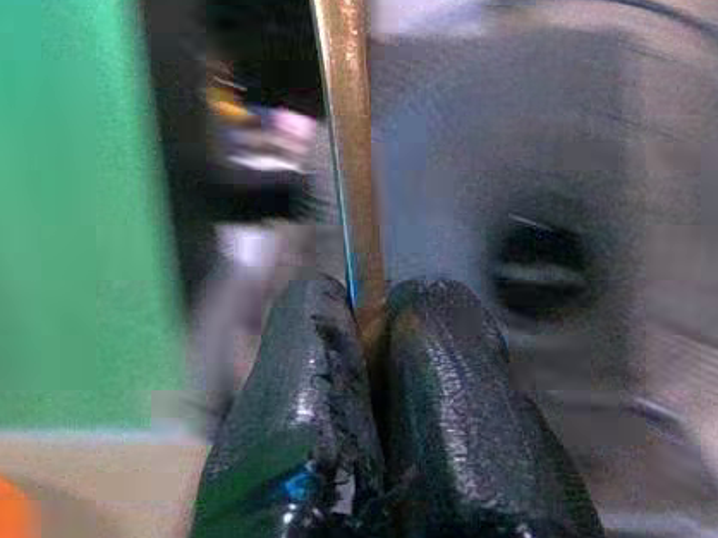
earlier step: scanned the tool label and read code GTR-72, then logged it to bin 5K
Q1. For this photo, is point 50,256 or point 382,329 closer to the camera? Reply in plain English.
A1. The closer one is point 382,329.

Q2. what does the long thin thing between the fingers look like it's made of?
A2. wood or gold-coloured metal

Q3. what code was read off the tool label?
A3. GTR-72

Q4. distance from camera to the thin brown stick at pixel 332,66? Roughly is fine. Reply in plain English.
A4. Approximately 9cm.

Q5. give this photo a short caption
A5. gripper view with a blurry background

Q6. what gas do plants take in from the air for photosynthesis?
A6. carbon dioxide

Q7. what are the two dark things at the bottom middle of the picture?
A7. they're the gripper's two black, shiny fingers.

